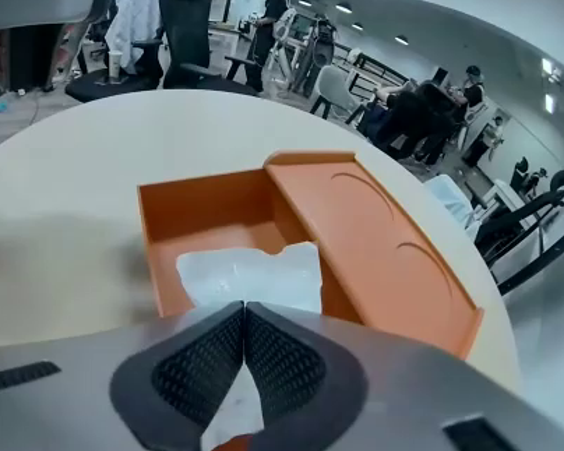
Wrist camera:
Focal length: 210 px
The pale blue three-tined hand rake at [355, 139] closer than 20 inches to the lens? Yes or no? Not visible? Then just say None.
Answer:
None
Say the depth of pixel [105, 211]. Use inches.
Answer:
About 7.8 inches from the camera.
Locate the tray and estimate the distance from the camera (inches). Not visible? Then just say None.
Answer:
[204, 212], 8.3 inches
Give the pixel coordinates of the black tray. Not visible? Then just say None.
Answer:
None
